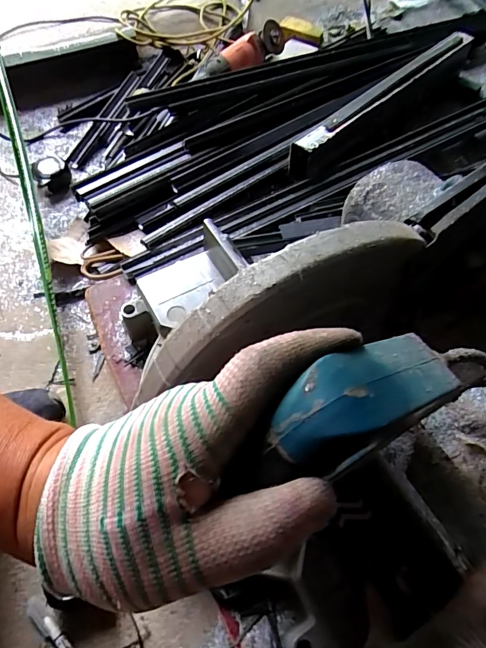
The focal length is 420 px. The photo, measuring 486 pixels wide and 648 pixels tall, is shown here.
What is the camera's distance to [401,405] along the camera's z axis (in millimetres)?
177

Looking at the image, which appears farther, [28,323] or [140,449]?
[28,323]

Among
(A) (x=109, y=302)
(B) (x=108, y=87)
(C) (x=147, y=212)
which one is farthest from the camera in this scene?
(B) (x=108, y=87)

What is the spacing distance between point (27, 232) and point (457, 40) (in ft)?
3.125

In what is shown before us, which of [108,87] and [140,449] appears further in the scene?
[108,87]

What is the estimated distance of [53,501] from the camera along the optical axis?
0.174 metres

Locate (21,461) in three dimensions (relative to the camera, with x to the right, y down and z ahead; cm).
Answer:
(-9.8, 6.1, 18.6)

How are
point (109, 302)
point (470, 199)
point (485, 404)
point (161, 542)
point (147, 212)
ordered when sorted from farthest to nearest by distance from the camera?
point (147, 212), point (109, 302), point (485, 404), point (470, 199), point (161, 542)

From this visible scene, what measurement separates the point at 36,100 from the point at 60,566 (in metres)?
1.044

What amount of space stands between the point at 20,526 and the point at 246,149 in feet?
2.423

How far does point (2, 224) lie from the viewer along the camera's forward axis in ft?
2.470

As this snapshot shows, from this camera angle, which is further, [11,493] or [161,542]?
[11,493]

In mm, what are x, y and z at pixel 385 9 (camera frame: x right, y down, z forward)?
(386, -851, 1106)

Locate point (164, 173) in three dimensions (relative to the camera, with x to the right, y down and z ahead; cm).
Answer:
(-14.2, -27.2, 73.9)

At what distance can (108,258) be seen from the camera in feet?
2.266

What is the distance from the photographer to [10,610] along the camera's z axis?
0.484m

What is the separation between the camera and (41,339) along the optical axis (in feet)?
2.097

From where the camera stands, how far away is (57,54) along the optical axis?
2.889 ft

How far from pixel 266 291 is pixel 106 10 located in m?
1.150

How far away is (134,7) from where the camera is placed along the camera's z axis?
99.4 centimetres

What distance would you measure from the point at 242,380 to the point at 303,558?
332mm

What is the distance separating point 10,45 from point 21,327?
0.747 meters

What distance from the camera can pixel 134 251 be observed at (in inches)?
26.78
